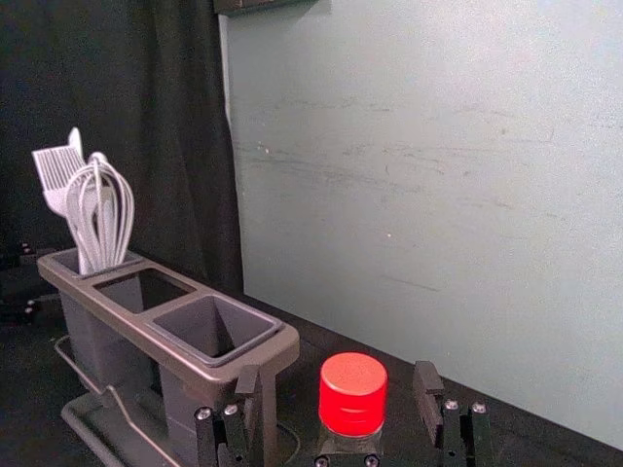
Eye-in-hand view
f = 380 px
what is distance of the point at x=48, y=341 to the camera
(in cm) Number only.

46.7

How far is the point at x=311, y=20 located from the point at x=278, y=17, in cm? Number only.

8.2

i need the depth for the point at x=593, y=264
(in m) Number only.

0.564

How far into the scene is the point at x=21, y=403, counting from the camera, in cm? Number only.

37.1

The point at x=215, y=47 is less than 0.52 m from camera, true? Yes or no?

no

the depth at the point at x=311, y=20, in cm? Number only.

73.4

